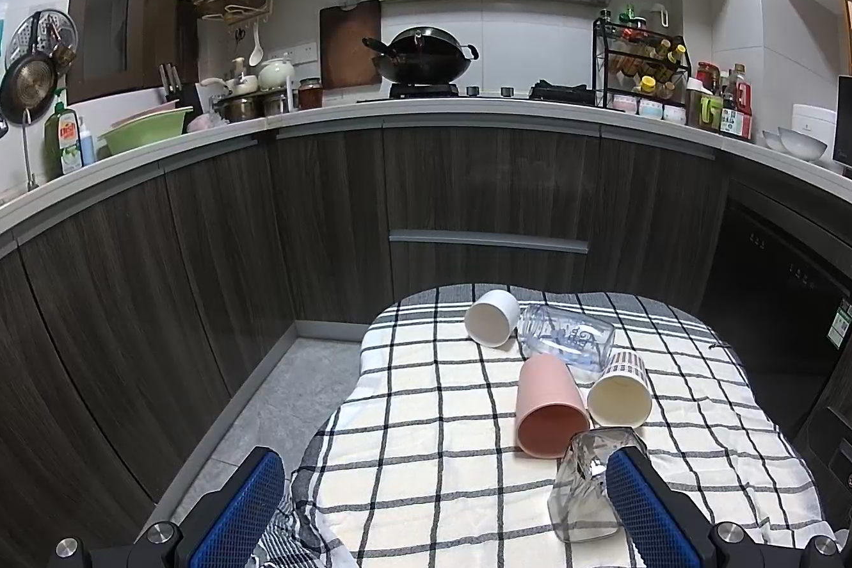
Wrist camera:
camera-relative depth of the checked cloth located at (415, 489) versus the white cup located at (490, 321): closer or farther? closer
The pink cup located at (550, 408): which way does the checked cloth located at (415, 489) have to move to get there, right or left? right
Should the pink cup located at (550, 408) go down or up in the frame in order to reach the white cup located at (490, 321)? up
In the camera image, is the checked cloth located at (415, 489) up or down from the white cup located at (490, 321)? down
Would you say the pink cup located at (550, 408) is wider than 10 cm? Write 1 for yes and 0 for no. 0
if the fingers only open to 10 cm, is the white cup located at (490, 321) too wide for them? Write 1 for yes and 0 for no. 0
